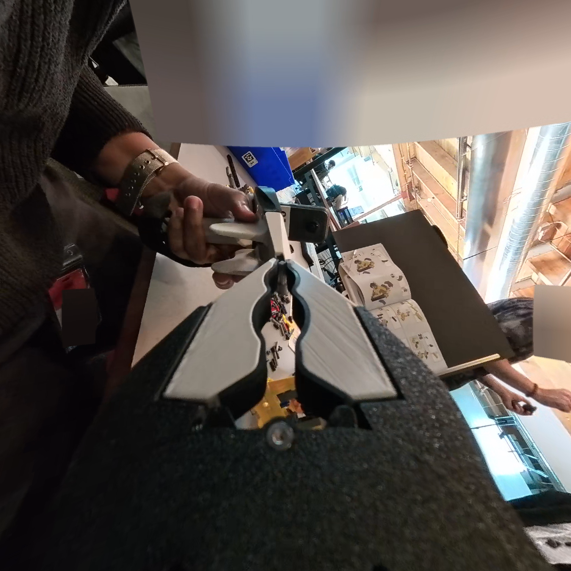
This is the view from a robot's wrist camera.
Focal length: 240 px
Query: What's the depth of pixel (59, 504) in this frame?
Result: The distance from the camera to pixel (59, 504) is 45mm.
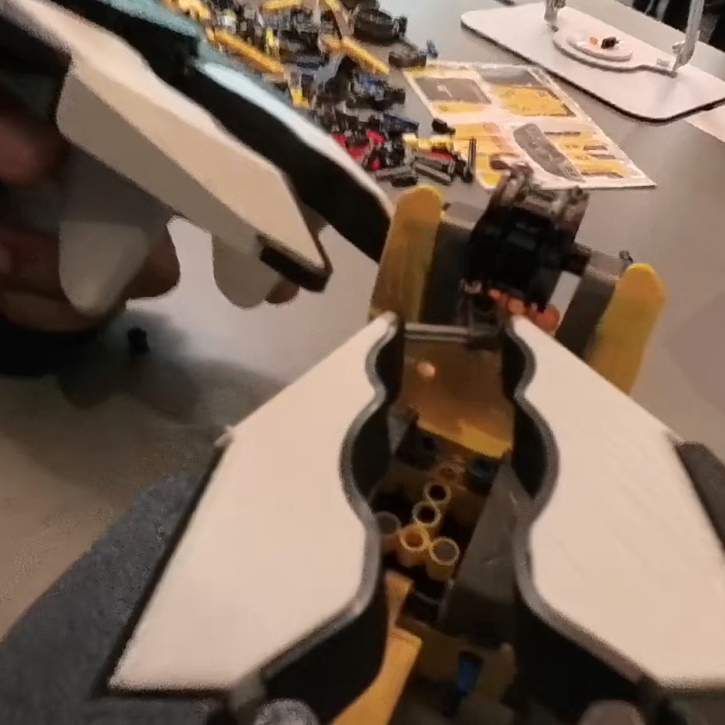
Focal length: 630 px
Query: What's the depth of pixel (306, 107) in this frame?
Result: The distance from the camera to pixel (306, 107) is 411mm.
